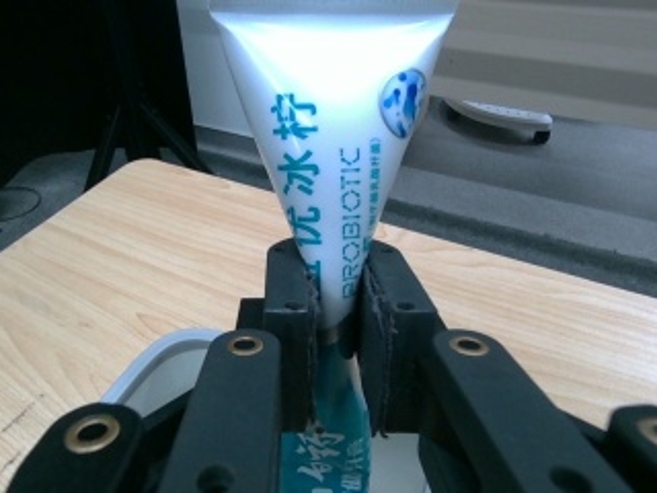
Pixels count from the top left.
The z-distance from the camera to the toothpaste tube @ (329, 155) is 7.7 cm.
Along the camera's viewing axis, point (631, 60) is 106.3 cm out.
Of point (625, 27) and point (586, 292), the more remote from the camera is point (625, 27).
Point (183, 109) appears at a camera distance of 134.5 cm.
